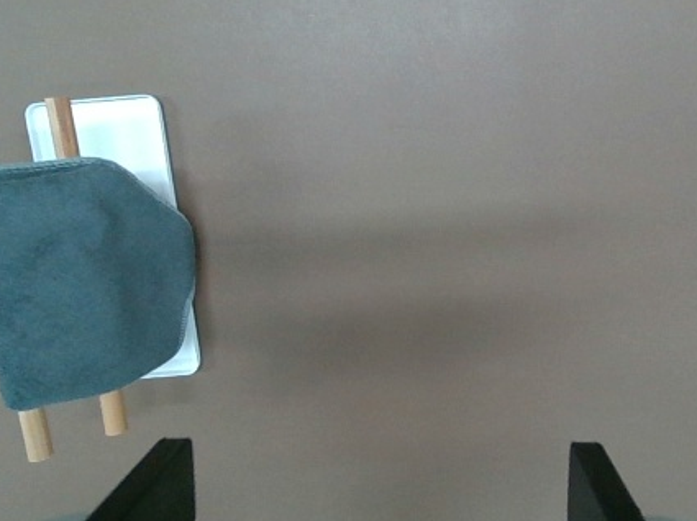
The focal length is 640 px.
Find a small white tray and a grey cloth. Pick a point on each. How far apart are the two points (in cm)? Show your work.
Small white tray: at (118, 128), depth ≈ 51.5 cm
Grey cloth: at (79, 254), depth ≈ 41.9 cm
Difference across the image ≈ 9.9 cm
Depth difference = 51.5 − 41.9 = 9.6 cm
Total distance = √(difference across the image² + depth difference²) = √(9.9² + 9.6²) = 13.8 cm
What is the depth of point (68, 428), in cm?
56.4
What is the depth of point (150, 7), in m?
0.502
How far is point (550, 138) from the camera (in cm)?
53.0
